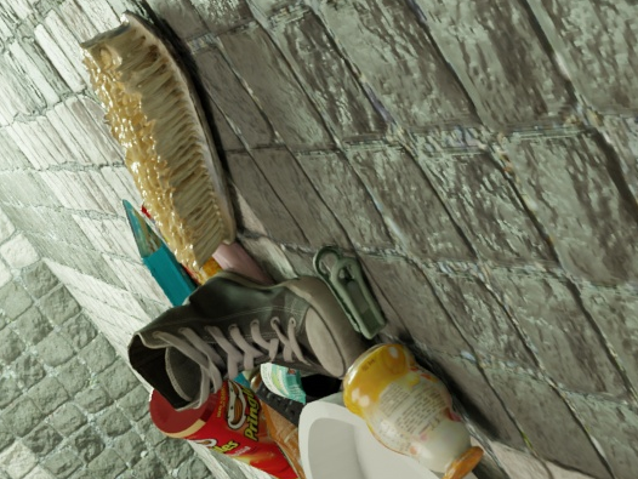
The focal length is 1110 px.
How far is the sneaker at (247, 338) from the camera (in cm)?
92.3
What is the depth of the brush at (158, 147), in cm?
87.7
